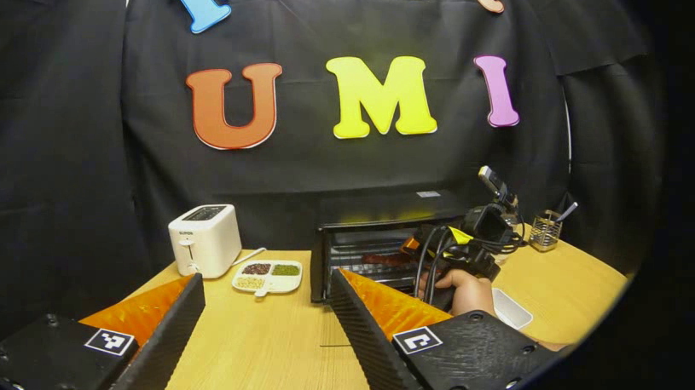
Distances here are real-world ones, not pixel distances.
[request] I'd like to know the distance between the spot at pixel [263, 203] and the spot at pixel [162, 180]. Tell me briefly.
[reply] Approximately 14.0 inches.
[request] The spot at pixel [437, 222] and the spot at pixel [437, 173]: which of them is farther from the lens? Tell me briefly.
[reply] The spot at pixel [437, 173] is deeper.
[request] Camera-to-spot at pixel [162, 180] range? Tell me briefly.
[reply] It's 28.9 inches away.
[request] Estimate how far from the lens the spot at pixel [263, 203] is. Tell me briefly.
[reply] 31.1 inches, roughly.
